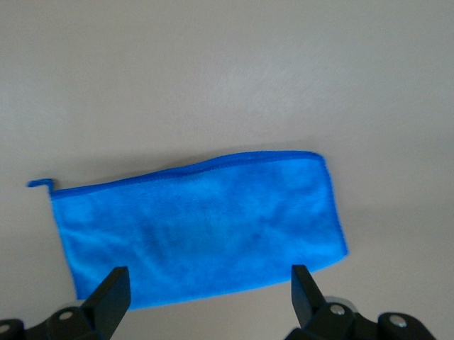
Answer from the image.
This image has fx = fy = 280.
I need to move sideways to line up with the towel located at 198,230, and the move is 1.9cm to the left.
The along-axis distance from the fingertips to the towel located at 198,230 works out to 11.6cm.
